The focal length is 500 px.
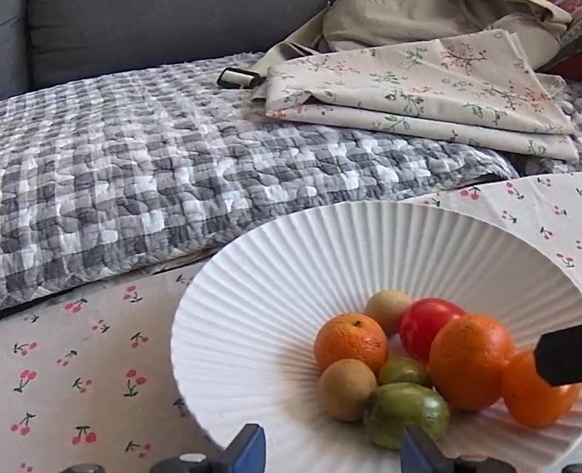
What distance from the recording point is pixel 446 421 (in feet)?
0.60

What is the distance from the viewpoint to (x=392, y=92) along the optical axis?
1.385 ft

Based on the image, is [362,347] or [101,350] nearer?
[362,347]

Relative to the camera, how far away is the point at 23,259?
0.32 m

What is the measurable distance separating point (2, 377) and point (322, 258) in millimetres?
216

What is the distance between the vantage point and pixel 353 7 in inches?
27.08

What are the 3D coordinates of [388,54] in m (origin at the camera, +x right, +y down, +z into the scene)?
(0.113, -0.225, 0.567)

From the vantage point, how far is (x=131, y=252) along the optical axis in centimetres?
33.7

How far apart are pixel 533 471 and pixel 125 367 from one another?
21.7 cm

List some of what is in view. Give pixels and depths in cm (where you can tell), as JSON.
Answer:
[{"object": "oval orange fruit", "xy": [535, 401], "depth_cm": 17.0}, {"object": "folded floral cloth", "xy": [419, 92]}, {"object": "white ribbed bowl", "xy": [273, 285], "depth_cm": 28.0}, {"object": "checked quilt", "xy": [107, 172], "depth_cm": 36.4}]

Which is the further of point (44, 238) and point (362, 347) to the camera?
point (44, 238)

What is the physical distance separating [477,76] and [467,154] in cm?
17.2

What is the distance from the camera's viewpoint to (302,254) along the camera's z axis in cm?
29.8

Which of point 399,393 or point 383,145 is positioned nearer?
point 399,393

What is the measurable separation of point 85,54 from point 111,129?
39.5cm

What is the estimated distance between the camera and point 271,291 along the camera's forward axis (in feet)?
0.91

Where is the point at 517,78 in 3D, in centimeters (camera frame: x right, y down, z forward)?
(24.8, -18.7, 49.8)

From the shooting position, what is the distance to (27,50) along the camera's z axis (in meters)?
0.73
